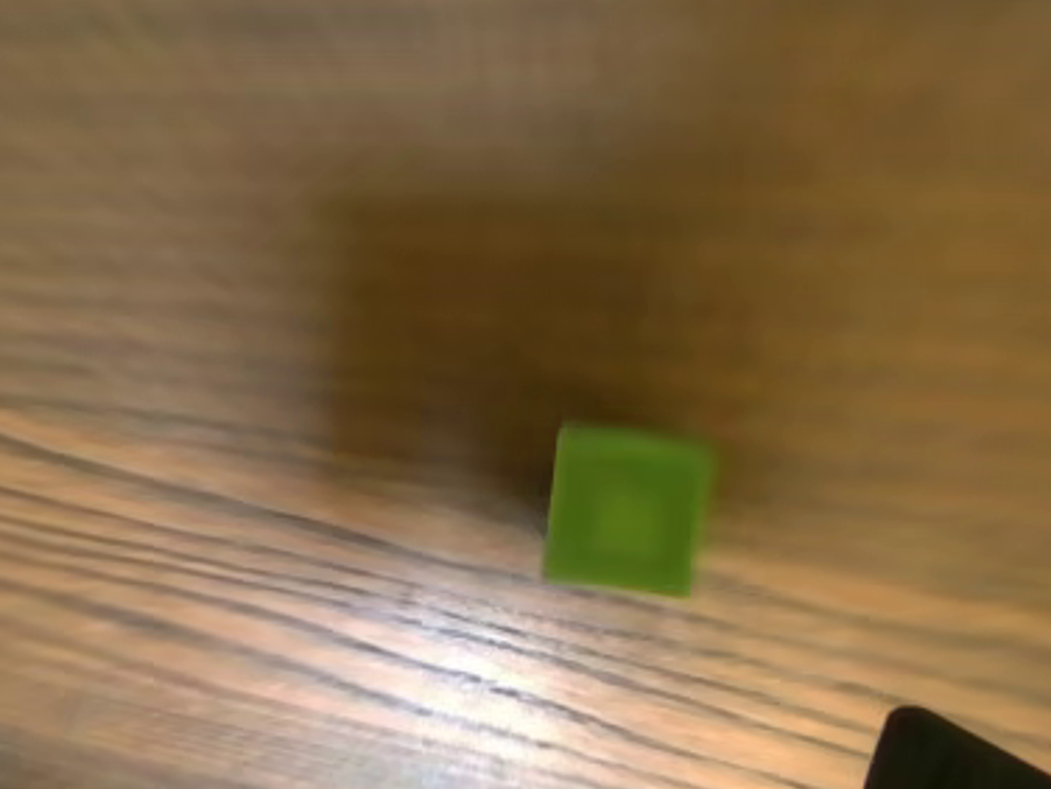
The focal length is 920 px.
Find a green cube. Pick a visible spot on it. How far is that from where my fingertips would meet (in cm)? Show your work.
Where the fingertips would meet: at (420, 752), depth ≈ 9.9 cm
Green cube: at (627, 507), depth ≈ 16.0 cm
Ahead = object depth − fingertip depth = 16.0 − 9.9 = 6.1 cm
Right of the fingertips ≈ 3.6 cm
Down from the fingertips ≈ -2.4 cm
Distance = √(ahead² + right² + down²) = √(6.1² + 3.6² + (-2.4)²) = 7.5 cm
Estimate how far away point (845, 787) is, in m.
0.183
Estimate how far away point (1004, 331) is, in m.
0.170
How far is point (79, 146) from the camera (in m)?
0.197
